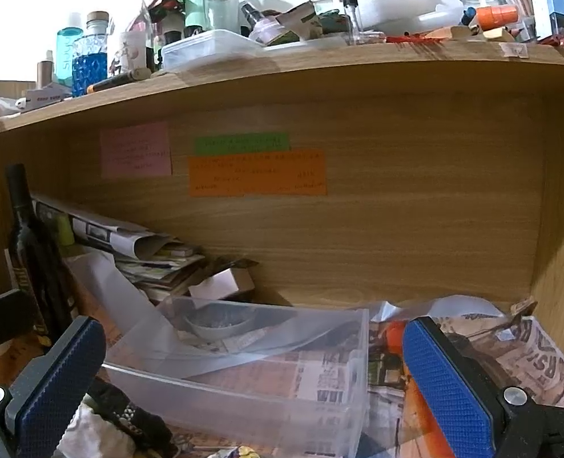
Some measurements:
Looking at this photo, what's the depth of pixel (182,335)?
=> Roughly 465mm.
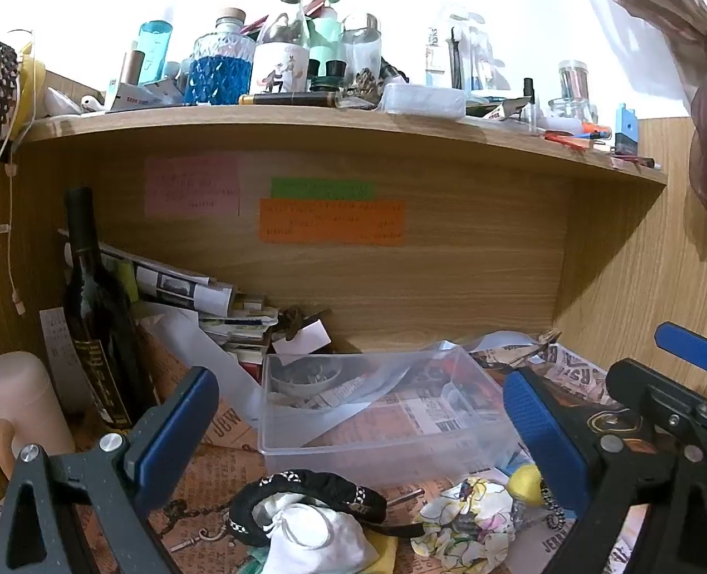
Looking at this photo, what's the depth of pixel (328,55)?
=> Roughly 331mm.
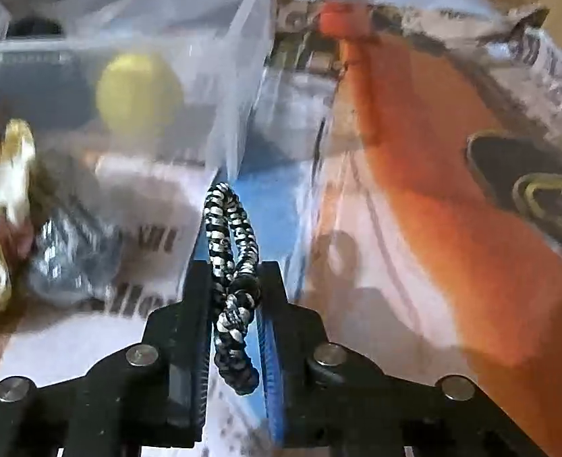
Looking at this photo, what's the depth of pixel (554,119)?
=> Roughly 265mm.
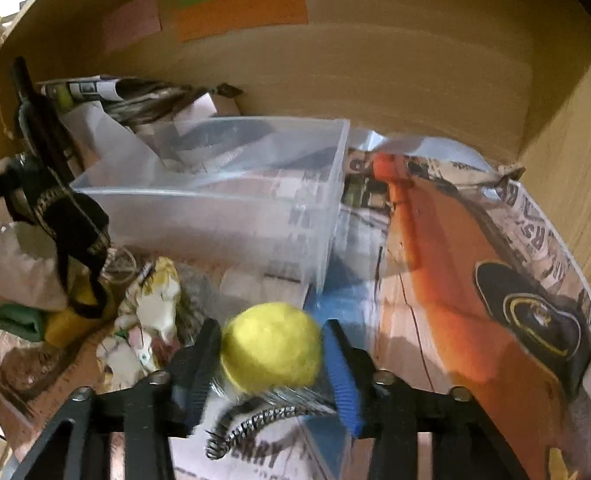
Looking at this photo, what's the depth of pixel (391,336)?
=> Roughly 158mm.
